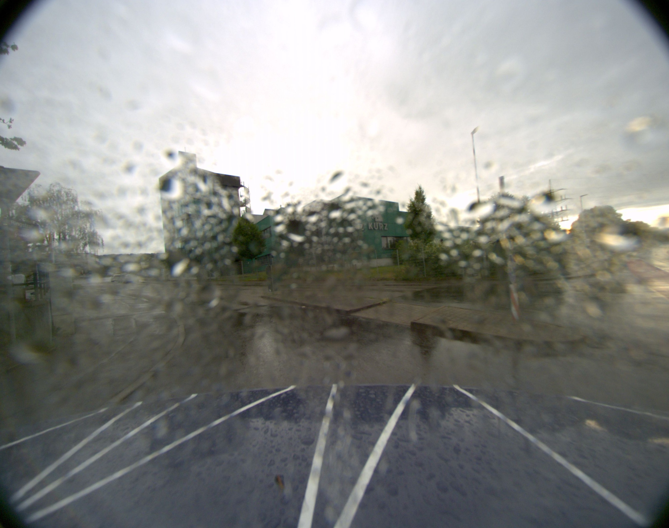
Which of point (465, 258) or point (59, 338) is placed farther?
point (465, 258)

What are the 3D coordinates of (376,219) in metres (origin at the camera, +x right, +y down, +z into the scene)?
(4.60, -5.34, 26.34)

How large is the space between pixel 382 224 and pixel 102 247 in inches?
1549

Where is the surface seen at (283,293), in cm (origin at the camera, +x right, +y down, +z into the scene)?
(-300, 153, 1336)

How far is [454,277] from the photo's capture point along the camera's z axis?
677 inches

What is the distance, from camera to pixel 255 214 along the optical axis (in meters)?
50.0

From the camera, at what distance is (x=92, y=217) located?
3173 centimetres

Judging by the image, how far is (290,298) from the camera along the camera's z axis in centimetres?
1067

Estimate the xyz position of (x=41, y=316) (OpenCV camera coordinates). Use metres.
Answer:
(-5.32, 0.90, 4.25)

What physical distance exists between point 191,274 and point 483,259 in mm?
37645

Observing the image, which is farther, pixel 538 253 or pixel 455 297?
pixel 538 253

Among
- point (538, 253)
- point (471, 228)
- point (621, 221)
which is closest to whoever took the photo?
point (538, 253)

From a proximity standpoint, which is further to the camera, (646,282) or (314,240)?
(314,240)

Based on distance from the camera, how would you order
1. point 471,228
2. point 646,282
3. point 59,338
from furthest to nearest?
point 471,228 > point 646,282 > point 59,338

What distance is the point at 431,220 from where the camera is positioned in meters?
19.5

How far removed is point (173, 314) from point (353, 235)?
13686 mm

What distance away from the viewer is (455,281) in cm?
1577

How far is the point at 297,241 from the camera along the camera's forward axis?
22.7 meters

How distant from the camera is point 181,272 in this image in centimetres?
3745

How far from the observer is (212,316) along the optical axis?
8121 mm

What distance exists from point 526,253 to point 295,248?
19454 mm

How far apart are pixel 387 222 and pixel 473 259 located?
41.1 ft

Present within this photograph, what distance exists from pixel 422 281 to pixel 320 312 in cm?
1068
